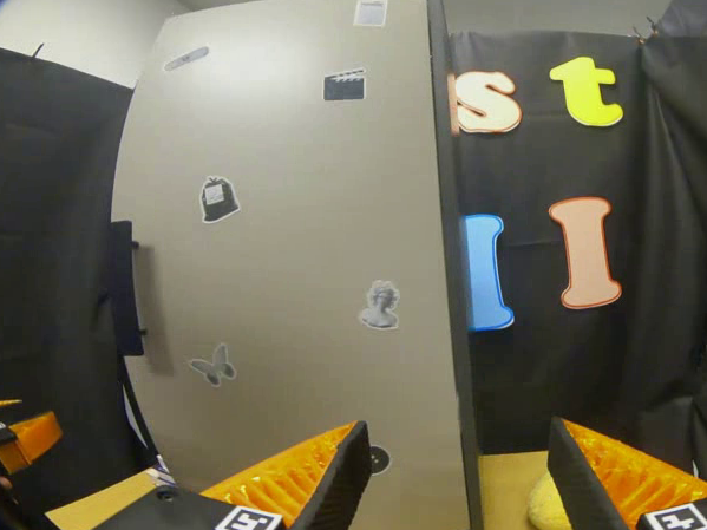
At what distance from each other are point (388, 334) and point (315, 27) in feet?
1.312

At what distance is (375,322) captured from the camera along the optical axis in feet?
1.155

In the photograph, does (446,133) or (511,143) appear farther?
(511,143)

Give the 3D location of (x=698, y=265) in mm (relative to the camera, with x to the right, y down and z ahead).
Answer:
(833, -2, 640)

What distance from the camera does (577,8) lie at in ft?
2.752

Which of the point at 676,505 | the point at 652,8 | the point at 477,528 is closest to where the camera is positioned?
the point at 676,505

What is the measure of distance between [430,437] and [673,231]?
2.817 ft

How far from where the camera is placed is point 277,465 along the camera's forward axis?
11.0 cm

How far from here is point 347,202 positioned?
356mm

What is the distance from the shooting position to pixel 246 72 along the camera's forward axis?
36.5 cm

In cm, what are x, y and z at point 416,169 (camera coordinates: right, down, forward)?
(5.8, -10.6, 35.5)

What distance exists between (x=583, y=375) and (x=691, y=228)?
1.715 feet

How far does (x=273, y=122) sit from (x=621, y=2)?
1.384 metres

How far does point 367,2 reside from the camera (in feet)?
1.204

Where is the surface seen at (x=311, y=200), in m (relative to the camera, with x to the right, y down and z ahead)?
(-0.043, -0.069, 0.357)

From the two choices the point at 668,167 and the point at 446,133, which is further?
the point at 668,167

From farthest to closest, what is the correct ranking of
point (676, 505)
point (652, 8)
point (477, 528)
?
point (652, 8) → point (477, 528) → point (676, 505)

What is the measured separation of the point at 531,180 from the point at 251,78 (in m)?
0.731

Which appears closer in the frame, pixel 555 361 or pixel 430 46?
pixel 430 46

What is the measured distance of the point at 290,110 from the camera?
1.183ft

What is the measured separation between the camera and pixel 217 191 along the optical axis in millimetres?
361

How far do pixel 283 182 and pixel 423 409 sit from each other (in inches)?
11.29

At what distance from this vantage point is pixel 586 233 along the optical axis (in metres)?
0.789
